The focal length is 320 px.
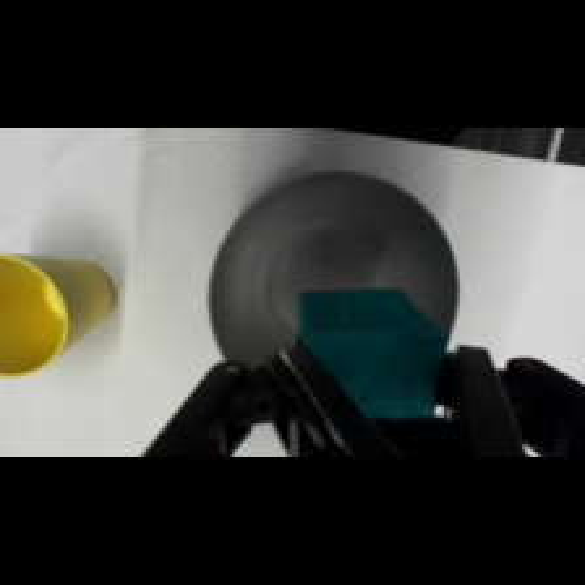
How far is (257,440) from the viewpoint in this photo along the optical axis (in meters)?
0.304

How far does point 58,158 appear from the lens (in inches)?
9.93

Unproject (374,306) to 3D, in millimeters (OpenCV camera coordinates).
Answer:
(36, 5, 141)

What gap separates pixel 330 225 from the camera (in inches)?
10.38

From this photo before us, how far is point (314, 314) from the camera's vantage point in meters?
0.135

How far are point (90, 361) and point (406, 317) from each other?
27.9 cm

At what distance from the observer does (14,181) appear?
25.4cm

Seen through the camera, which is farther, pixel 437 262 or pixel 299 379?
pixel 437 262

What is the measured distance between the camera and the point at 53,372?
11.12 inches

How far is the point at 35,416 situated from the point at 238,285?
23.0 centimetres

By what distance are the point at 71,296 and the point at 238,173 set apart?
15.2 cm

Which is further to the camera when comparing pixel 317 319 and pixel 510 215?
pixel 510 215

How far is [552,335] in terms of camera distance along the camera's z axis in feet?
0.979

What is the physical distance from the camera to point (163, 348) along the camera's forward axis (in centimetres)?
28.3

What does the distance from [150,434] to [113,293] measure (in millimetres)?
137

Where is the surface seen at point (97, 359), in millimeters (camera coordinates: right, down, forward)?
(-175, 56, 282)

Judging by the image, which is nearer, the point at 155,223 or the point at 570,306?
the point at 155,223
